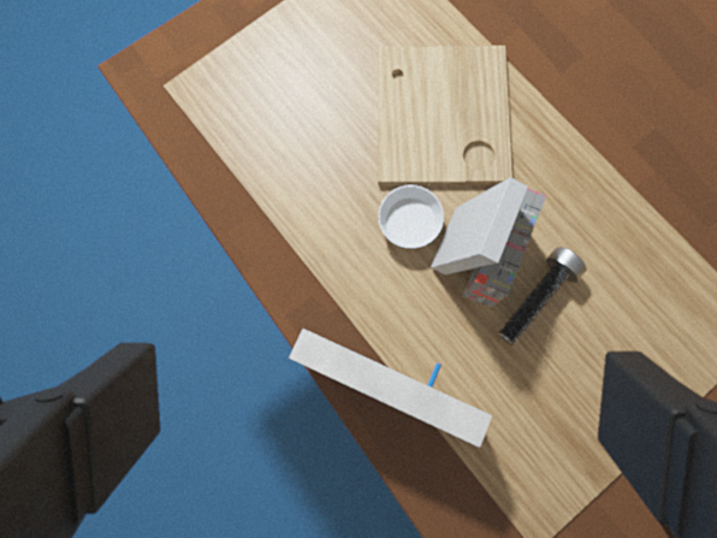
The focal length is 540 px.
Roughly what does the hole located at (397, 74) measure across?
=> about 0.6 in
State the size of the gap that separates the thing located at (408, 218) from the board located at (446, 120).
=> about 0.5 in
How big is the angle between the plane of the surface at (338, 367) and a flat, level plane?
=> about 0 deg
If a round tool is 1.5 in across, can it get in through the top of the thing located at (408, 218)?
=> yep
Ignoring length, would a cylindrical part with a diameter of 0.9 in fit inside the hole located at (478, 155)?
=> yep
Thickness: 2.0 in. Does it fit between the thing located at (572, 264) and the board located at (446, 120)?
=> yep
